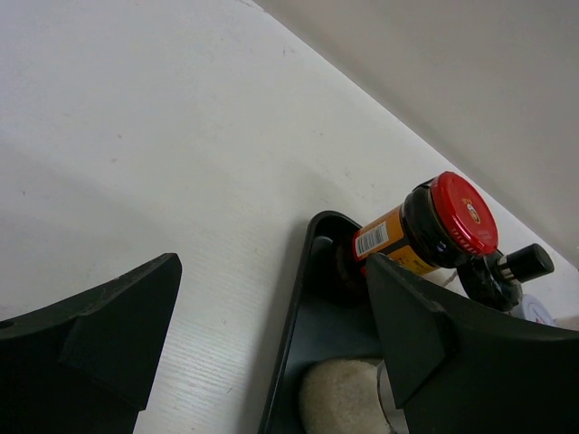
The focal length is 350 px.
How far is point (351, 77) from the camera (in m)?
0.56
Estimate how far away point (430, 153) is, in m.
0.60
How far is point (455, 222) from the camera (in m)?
0.23
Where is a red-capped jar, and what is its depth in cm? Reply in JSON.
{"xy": [443, 226], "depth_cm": 23.5}
